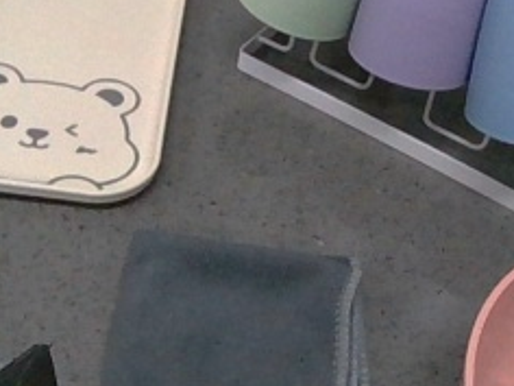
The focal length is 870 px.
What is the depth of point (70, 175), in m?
0.483
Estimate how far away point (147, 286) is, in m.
0.428
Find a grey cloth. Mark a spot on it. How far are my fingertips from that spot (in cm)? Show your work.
Where the fingertips would meet: pixel (395, 367), depth ≈ 10.0 cm
Grey cloth: pixel (231, 378), depth ≈ 40.2 cm
Forward = object depth − fingertip depth = 40.2 − 10.0 = 30.2 cm
Right of the fingertips ≈ -5.2 cm
Down from the fingertips ≈ 7.3 cm
Straight-line distance = √(forward² + right² + down²) = √(30.2² + (-5.2)² + 7.3²) = 31.5 cm
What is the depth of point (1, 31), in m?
0.570
